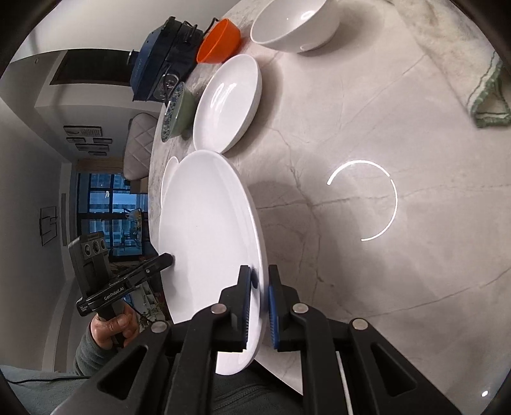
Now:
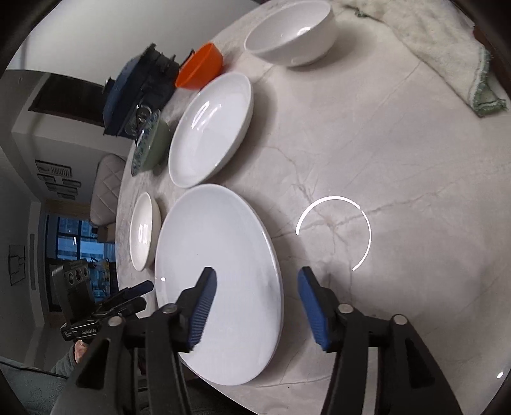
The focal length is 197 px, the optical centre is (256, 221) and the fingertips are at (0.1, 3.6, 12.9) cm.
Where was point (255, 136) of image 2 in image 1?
[264, 116]
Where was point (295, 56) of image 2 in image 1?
[297, 44]
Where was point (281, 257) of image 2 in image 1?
[272, 224]
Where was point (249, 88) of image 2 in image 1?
[256, 72]
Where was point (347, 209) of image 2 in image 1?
[323, 194]
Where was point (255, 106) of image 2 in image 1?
[264, 88]
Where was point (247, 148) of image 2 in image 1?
[257, 127]
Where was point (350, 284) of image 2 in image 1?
[318, 255]
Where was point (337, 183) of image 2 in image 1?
[319, 170]
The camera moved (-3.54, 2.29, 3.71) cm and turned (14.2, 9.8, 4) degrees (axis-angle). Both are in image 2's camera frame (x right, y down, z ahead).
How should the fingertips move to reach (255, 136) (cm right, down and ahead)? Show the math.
Same point in image 1: (264, 116)
Lens distortion: too large to triangulate
Estimated depth ≈ 19.4 cm
Right of the camera ≈ -0.1 cm
Down from the camera ≈ -9.0 cm
Offset = (right, down, depth) - fingertips = (-0.1, -9.0, 19.4) - (0.1, 3.6, 12.9) = (-0.2, -12.6, 6.5) cm
Between the fingers? no
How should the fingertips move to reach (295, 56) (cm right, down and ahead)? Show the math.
Same point in image 1: (297, 44)
Lens distortion: noticeable, but triangulation still works here
With the camera's turn undone = (297, 44) rotated by (-14.2, -9.8, -4) degrees = (250, 118)
Disparity in y = 118 - 56 = 62 px
Pixels from centre = 118 - 221 = -103 px
Depth = (focal length * move down - pixels from centre * move ahead) / disparity = (197 * 2.29 - (-103) * 3.71) / 62 = (451.13 - (-382.13)) / 62 = 833.26 / 62 = 13.4 cm
Right of the camera ≈ 3.7 cm
Down from the camera ≈ -15.7 cm
Offset = (right, down, depth) - fingertips = (3.7, -15.7, 13.4) - (0.1, 3.6, 12.9) = (3.6, -19.3, 0.5) cm
Between the fingers? no
